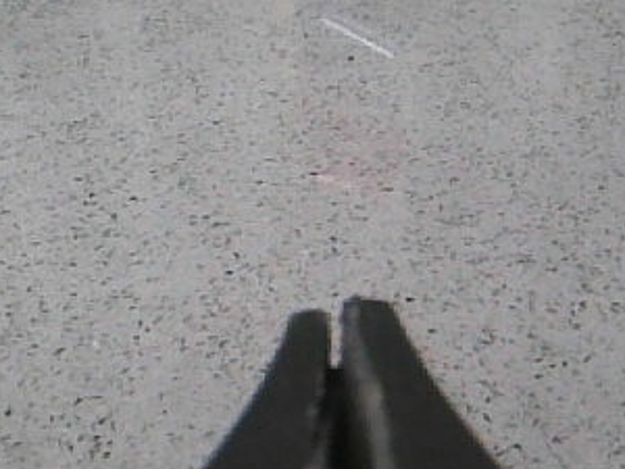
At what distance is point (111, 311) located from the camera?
32.5 centimetres

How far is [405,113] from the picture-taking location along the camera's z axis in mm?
407

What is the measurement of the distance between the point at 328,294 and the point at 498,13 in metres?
0.201

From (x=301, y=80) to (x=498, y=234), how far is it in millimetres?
117

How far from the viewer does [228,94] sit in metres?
0.415

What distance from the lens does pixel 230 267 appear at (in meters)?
0.340

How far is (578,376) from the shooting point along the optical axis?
30.9 cm

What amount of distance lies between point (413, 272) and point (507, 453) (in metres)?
0.072

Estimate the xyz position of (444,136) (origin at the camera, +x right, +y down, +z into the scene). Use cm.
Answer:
(5.1, -3.8, 39.5)

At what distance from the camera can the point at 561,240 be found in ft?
1.157

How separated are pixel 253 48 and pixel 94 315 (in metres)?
0.163

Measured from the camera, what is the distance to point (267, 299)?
1.082 feet

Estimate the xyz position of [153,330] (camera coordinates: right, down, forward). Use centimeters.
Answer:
(-4.8, 2.9, 31.9)

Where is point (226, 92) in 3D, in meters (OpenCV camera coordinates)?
(-0.035, -0.058, 0.416)

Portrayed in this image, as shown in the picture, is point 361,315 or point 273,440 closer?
point 273,440

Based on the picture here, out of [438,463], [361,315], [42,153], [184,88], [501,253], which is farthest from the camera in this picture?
[184,88]

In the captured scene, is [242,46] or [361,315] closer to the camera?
[361,315]

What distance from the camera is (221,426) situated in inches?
11.57

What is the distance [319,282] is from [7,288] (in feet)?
0.324

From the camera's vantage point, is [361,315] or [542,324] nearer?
[361,315]

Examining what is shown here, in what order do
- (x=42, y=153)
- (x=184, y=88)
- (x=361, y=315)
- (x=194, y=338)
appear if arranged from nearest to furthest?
(x=361, y=315) → (x=194, y=338) → (x=42, y=153) → (x=184, y=88)

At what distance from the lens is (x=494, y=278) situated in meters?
0.338

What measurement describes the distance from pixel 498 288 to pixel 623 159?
9.1 cm
